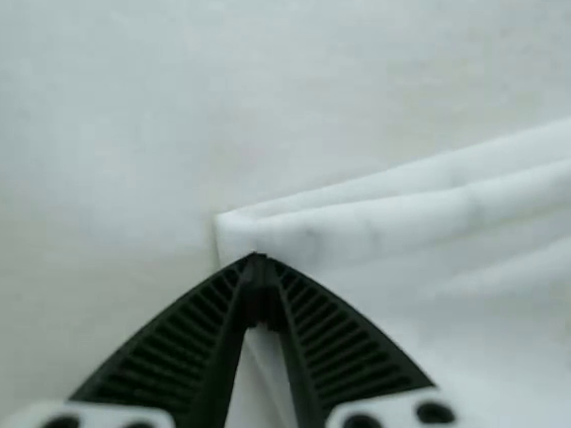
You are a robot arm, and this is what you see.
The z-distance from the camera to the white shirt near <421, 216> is 13.1 centimeters.
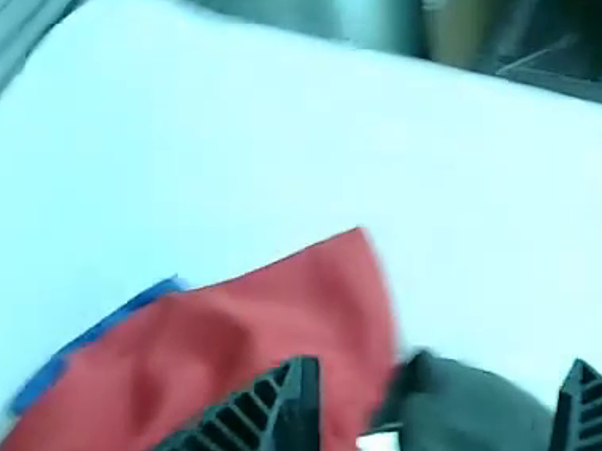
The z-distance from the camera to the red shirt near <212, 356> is 32.1 centimeters.
